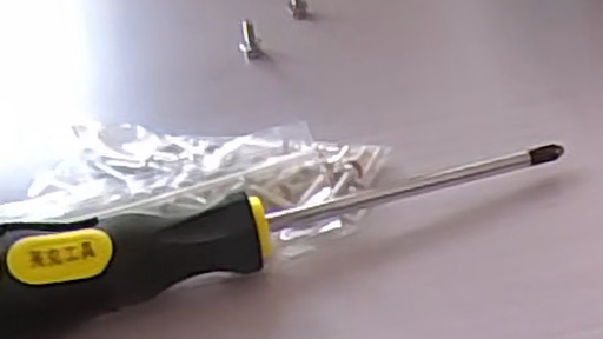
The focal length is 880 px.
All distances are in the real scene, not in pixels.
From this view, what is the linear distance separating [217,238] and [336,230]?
35 millimetres

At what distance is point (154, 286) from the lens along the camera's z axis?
0.794 ft

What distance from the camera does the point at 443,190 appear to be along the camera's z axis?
264mm

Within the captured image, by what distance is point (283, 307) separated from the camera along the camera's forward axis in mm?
245

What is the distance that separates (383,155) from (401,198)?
0.027 meters

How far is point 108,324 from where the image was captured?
244 mm

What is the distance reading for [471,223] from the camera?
0.261m

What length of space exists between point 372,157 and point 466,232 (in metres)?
0.043

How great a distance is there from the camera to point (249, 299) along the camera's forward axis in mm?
249

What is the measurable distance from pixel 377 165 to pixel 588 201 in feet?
0.219

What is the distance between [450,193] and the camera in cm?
26.5

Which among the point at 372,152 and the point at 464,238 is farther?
the point at 372,152

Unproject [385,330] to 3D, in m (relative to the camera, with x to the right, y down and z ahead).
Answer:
(0.023, 0.043, 0.236)

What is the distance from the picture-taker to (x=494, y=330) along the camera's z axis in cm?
23.1

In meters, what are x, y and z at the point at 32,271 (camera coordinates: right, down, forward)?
(-0.068, 0.026, 0.227)

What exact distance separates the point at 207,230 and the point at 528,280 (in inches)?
3.56

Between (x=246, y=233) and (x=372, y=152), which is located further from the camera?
(x=372, y=152)

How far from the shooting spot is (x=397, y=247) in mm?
257

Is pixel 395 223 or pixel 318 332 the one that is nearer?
pixel 318 332

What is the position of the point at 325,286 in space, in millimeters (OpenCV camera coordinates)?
(7, 33, 249)

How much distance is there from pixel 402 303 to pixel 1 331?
106mm
